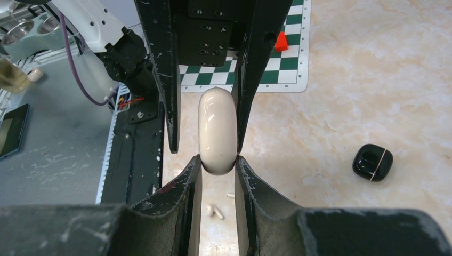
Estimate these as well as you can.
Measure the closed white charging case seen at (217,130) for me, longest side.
5.1 centimeters
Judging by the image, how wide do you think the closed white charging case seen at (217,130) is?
2.2 centimeters
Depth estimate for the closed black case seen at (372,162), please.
31.9 centimeters
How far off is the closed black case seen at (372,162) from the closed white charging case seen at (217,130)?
28.7 centimeters
